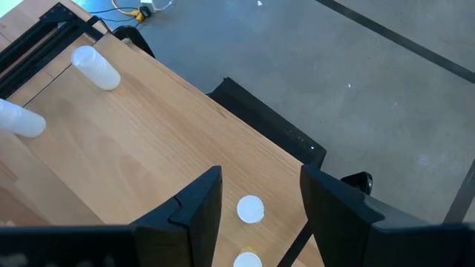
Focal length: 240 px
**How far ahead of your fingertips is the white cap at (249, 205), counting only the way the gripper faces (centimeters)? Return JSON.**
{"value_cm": 9.7}

